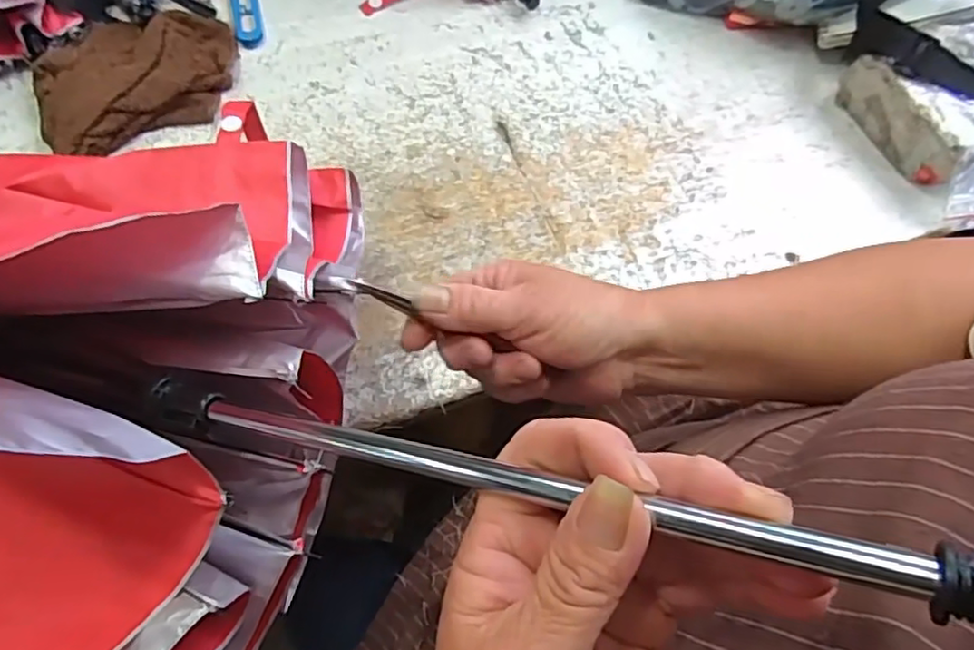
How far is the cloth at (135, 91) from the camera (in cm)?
53.6
